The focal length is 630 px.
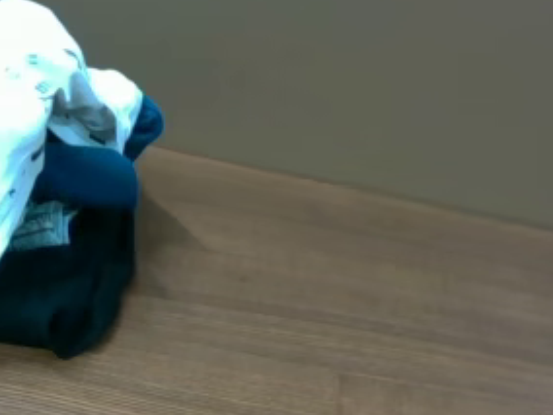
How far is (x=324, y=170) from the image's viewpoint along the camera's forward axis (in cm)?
63.8

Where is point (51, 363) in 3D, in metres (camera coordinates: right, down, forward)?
(-0.122, 0.084, 0.329)

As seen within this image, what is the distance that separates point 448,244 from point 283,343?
9.58 inches

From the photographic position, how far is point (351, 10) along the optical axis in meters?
0.565

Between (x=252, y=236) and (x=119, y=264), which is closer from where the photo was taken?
(x=119, y=264)

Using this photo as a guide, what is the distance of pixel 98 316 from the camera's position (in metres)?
0.348

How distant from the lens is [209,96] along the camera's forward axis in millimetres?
599

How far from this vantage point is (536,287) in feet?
1.815

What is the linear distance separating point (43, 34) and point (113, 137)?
7.3cm

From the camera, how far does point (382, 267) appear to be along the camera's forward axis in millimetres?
514

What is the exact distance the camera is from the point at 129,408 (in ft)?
1.039

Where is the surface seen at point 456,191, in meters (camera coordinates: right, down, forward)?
(0.177, -0.015, 0.652)

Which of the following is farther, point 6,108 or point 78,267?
point 78,267

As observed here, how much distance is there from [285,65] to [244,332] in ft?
0.928

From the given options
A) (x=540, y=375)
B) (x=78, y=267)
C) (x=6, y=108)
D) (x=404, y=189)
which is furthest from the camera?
(x=404, y=189)

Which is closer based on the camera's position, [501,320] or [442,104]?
[501,320]

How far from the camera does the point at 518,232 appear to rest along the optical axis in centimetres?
64.5

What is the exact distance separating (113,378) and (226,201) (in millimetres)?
243

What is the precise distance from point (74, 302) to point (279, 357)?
0.129 metres

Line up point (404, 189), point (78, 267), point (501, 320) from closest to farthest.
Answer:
point (78, 267) < point (501, 320) < point (404, 189)

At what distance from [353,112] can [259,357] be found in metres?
0.303

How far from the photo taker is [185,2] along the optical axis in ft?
1.830

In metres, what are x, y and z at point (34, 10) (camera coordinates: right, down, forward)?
(-0.154, -0.125, 0.391)
